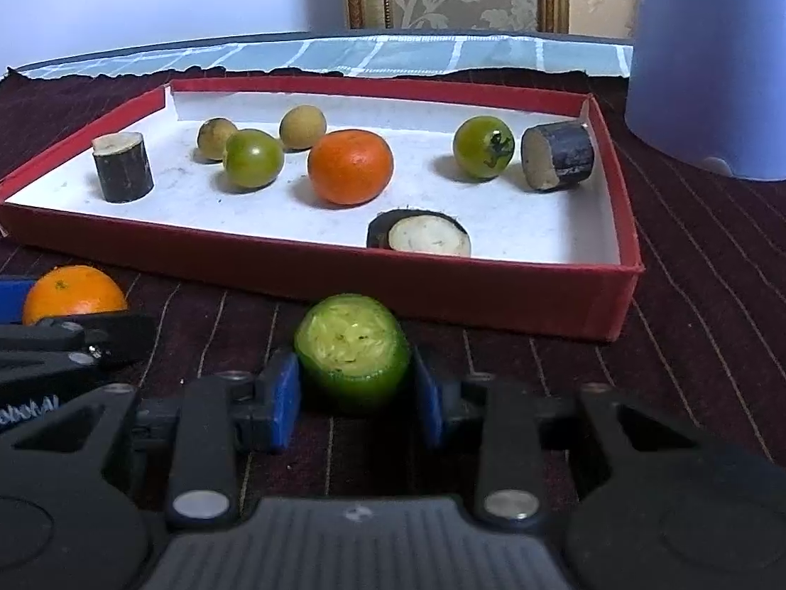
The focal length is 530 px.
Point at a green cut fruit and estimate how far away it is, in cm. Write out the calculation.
Location: (351, 345)
Opposite edges: (307, 313), (400, 385)
Apparent size = sqrt((400 - 307)^2 + (385 - 313)^2) = 118 px
True size: about 3.1 cm
Depth = focal length * true size / apparent size = 530 * 3.1 / 118 = 13.9 cm
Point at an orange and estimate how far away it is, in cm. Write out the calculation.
Location: (351, 162)
Opposite edges: (307, 167), (393, 167)
Apparent size = 393 - 307 = 86 px
True size: about 4.3 cm
Depth = focal length * true size / apparent size = 530 * 4.3 / 86 = 26.5 cm
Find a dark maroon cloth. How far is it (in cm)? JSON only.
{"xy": [785, 303], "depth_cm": 17.1}
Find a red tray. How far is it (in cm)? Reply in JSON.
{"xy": [253, 242], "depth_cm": 19.1}
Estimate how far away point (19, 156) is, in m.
0.398
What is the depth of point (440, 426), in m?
0.095
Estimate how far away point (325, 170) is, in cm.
25.9
